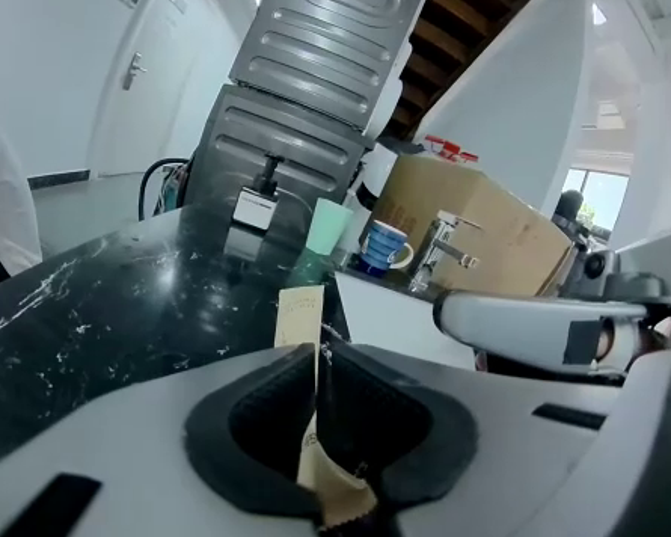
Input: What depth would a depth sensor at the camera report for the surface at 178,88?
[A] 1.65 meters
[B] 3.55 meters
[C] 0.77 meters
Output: [A] 1.65 meters
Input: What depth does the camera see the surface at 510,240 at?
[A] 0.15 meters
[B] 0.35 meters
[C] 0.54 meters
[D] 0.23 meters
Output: [C] 0.54 meters
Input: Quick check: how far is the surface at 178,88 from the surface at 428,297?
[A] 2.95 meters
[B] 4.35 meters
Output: [A] 2.95 meters
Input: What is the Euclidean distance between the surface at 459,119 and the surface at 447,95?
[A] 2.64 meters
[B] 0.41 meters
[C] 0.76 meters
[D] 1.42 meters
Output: [B] 0.41 meters
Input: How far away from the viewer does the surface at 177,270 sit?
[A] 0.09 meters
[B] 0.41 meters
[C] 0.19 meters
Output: [C] 0.19 meters
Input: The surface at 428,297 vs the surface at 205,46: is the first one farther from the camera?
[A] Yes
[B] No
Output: [B] No
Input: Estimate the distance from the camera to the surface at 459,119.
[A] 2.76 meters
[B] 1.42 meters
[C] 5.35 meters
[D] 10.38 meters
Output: [B] 1.42 meters
